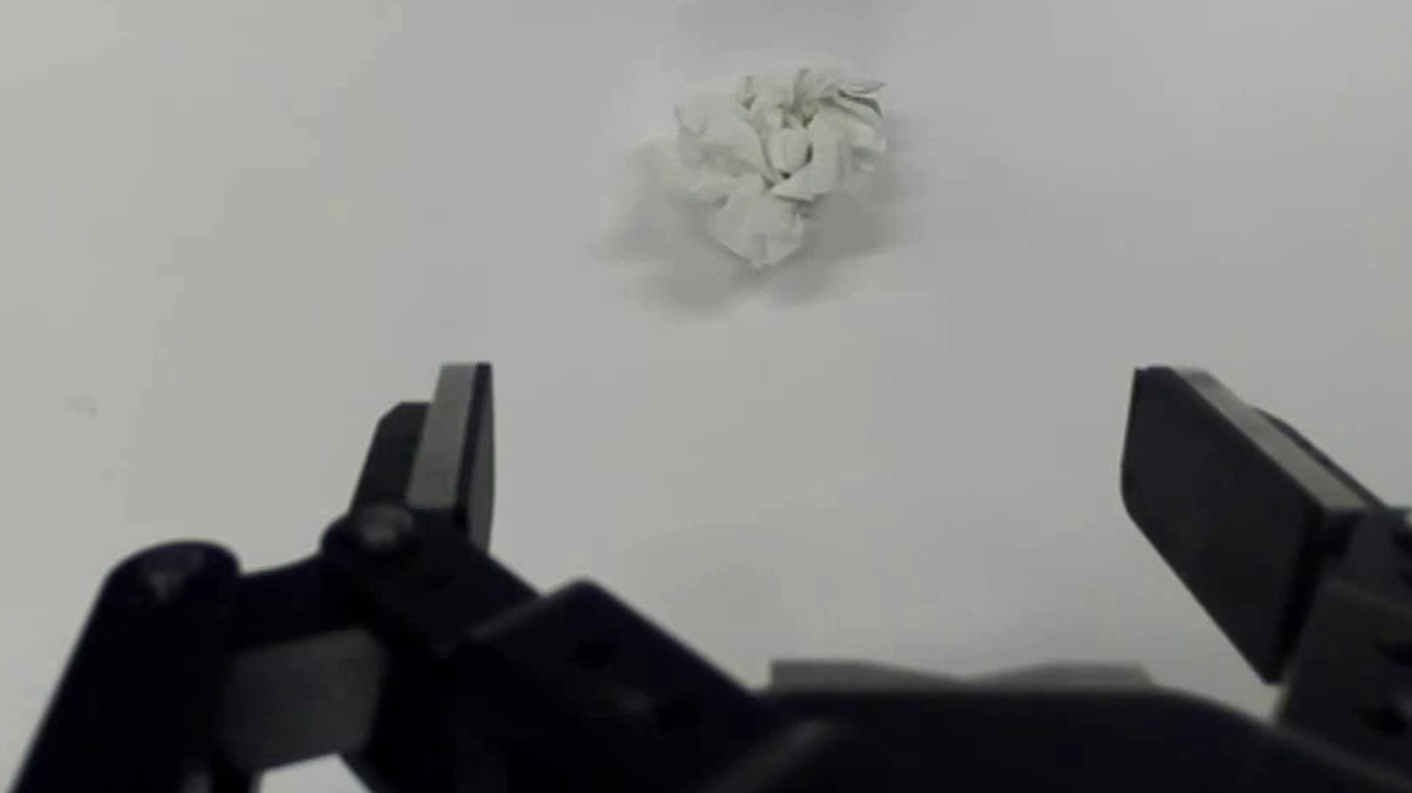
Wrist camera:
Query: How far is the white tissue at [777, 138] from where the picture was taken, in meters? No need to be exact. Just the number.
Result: 0.25
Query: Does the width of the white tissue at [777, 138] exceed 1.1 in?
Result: Yes
